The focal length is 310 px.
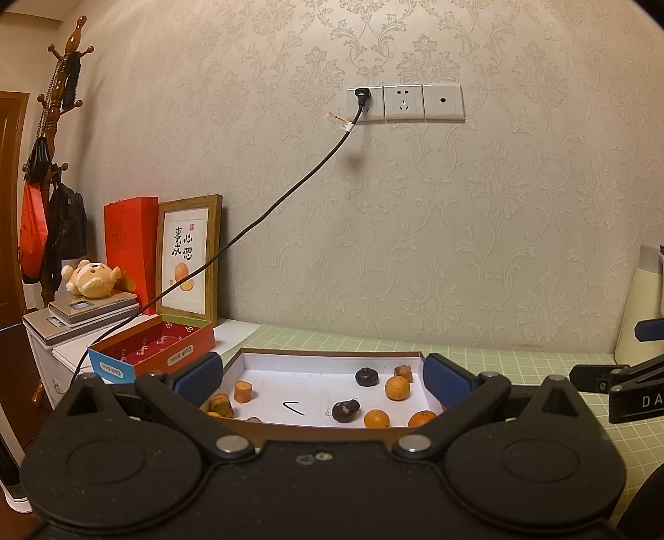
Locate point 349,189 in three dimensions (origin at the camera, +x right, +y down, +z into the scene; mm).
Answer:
(52, -209, 677)

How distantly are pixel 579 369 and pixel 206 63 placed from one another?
1.09 meters

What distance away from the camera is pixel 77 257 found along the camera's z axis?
100.4cm

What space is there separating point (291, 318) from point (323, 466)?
0.75 metres

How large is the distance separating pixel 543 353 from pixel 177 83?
1298 millimetres

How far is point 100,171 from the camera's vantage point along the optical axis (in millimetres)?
1022

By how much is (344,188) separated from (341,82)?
26.6 cm

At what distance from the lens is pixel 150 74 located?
0.83 metres

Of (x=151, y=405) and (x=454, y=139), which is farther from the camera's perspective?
(x=454, y=139)

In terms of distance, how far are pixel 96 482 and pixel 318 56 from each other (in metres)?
0.84

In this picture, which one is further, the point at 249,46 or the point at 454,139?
the point at 249,46

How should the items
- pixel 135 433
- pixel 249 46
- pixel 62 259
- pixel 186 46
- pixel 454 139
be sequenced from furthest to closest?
pixel 62 259
pixel 186 46
pixel 249 46
pixel 454 139
pixel 135 433

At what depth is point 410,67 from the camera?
55.9cm

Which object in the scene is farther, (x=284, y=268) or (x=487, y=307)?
(x=284, y=268)

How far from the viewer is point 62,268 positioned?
3.105 feet

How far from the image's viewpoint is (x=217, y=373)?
0.434ft

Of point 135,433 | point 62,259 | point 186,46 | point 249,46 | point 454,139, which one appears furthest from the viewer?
point 62,259

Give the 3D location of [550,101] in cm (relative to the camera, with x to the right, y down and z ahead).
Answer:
(49.7, -39.7, 46.0)

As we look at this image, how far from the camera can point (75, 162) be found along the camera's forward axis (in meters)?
1.11

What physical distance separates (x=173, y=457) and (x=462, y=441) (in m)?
0.06

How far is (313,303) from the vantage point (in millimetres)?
768

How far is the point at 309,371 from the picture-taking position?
55.3cm

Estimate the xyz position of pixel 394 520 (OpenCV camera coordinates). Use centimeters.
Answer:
(1.1, 4.0, 3.9)
